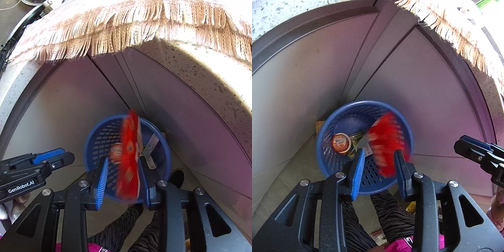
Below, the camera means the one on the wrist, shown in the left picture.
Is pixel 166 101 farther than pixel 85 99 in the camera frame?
No

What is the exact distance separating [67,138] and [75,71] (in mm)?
256

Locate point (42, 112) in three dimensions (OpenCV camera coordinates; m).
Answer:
(-0.202, -0.032, 0.250)

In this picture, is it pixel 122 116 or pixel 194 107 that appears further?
pixel 122 116

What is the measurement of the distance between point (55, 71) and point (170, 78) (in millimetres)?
209

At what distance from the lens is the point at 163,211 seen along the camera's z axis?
0.173 ft

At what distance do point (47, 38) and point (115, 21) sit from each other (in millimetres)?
123

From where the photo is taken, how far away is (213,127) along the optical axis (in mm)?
134

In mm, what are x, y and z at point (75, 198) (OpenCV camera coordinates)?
(-30, 43, 60)

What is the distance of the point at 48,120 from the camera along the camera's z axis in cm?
28.2

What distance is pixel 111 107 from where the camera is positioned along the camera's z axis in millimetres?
445

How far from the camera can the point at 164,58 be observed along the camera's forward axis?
8.2 cm

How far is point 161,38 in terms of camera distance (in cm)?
6.3

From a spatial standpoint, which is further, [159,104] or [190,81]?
[159,104]

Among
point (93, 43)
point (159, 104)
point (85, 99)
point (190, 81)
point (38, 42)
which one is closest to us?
point (190, 81)

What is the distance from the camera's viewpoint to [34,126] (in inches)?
10.21

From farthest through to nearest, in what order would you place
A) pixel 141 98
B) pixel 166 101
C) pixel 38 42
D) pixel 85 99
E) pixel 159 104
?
pixel 141 98
pixel 85 99
pixel 159 104
pixel 166 101
pixel 38 42

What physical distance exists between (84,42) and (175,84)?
12.3 centimetres

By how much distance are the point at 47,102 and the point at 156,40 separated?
0.266 metres

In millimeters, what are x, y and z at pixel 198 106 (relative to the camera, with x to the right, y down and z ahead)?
(92, -25, 136)

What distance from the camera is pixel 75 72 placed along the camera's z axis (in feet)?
0.786

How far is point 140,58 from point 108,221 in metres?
1.045

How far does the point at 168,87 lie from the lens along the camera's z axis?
0.589 ft
